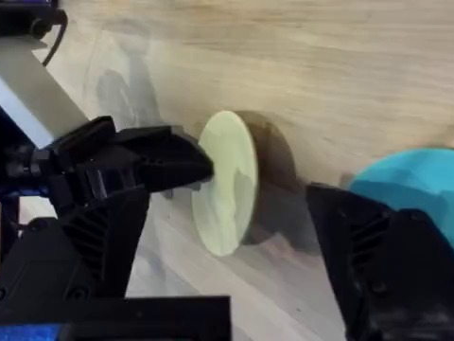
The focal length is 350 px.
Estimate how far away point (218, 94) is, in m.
0.306
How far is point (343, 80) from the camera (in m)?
0.226
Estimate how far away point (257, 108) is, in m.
0.276
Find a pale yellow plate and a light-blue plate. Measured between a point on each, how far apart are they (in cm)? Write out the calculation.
Pale yellow plate: at (225, 197), depth: about 28.1 cm
Light-blue plate: at (448, 183), depth: about 18.3 cm
Gap in the image plane: about 11.9 cm
Depth gap = 28.1 - 18.3 = 9.8 cm
Total distance = sqrt(gap in the image plane^2 + depth gap^2) = sqrt(11.9^2 + 9.8^2) = 15.4 cm
